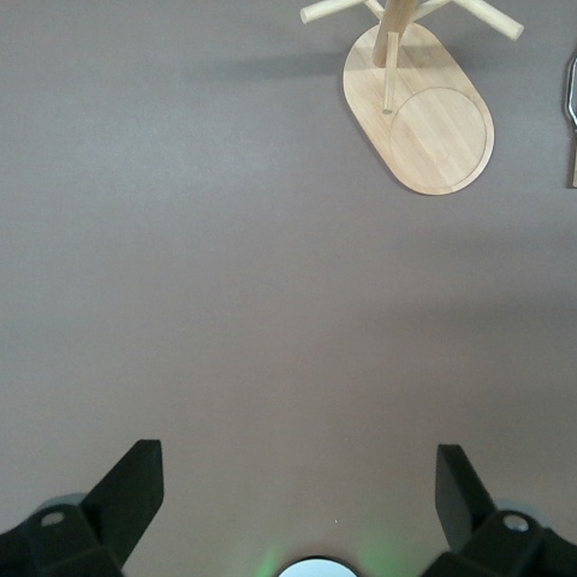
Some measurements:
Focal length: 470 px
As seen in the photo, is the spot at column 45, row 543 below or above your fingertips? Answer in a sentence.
In the photo, the spot at column 45, row 543 is below the fingertips.

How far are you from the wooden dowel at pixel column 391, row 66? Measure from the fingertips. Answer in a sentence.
The straight-line distance between the gripper tips and the wooden dowel at pixel column 391, row 66 is 14.8 inches.

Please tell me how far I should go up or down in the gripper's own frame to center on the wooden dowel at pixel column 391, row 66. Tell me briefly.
Move the gripper 9.6 inches up.

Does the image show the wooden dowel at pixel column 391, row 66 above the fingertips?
Yes.

